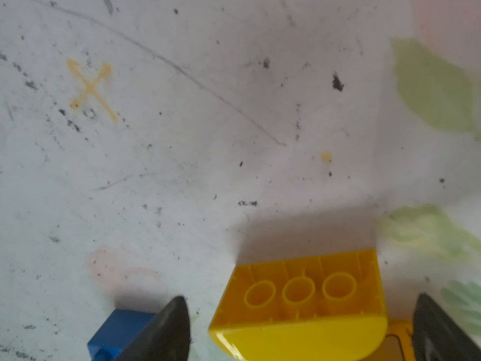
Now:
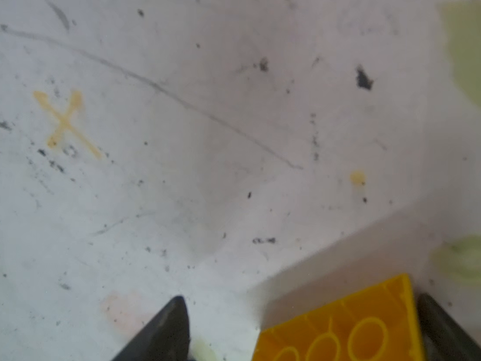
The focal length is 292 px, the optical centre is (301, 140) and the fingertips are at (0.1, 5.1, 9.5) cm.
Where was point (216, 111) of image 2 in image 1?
[224, 94]
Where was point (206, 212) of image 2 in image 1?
[203, 176]
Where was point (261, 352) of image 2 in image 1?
[237, 281]
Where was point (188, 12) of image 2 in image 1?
[214, 16]
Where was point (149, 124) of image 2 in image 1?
[166, 98]
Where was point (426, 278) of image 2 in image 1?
[371, 239]
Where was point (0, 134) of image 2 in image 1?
[25, 92]
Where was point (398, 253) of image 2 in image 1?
[351, 218]
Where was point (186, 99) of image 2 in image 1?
[201, 82]
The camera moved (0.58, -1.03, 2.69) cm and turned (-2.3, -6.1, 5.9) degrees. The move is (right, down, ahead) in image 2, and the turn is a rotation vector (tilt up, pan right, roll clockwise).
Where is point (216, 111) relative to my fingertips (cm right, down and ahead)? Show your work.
In image 1: (224, 94)
Lens distortion: small
With the camera's turn undone = (224, 94) rotated by (2.3, 6.1, -5.9) degrees = (251, 90)
Disparity in x = 251 - 216 = 35 px
Pixels from centre = 251 - 301 = -50 px
Depth = (focal length * move right - pixels from centre * move ahead) / disparity = (292 * 0.58 - (-50) * 2.69) / 35 = (169.36 - (-134.5)) / 35 = 303.86 / 35 = 8.7 cm
Right of the camera = (x - centre x) * depth / focal length = (216 - 301) * 8.7 / 292 = -2.5 cm
Down from the camera = (y - centre y) * depth / focal length = (111 - 140) * 8.7 / 292 = -0.9 cm
Offset = (right, down, depth) - fingertips = (-2.5, -0.9, 8.7) - (0.1, 5.1, 9.5) = (-2.6, -6.0, -0.8) cm
Between the fingers? no
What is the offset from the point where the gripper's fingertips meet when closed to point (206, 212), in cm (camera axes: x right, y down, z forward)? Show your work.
In image 1: (203, 176)
Lens distortion: small
With the camera's turn undone = (203, 176) rotated by (2.3, 6.1, -5.9) degrees = (240, 171)
Disparity in y = 171 - 212 = -41 px
Pixels from centre = 171 - 140 = 31 px
Depth = (focal length * move down - pixels from centre * move ahead) / disparity = (292 * (-1.03) - 31 * 2.69) / (-41) = (-300.76 - 83.39) / (-41) = -384.15 / (-41) = 9.4 cm
Right of the camera: about -3.0 cm
Down from the camera: about 2.1 cm
Offset = (right, down, depth) - fingertips = (-3.0, 2.1, 9.4) - (0.1, 5.1, 9.5) = (-3.1, -3.0, -0.1) cm
Between the fingers? no
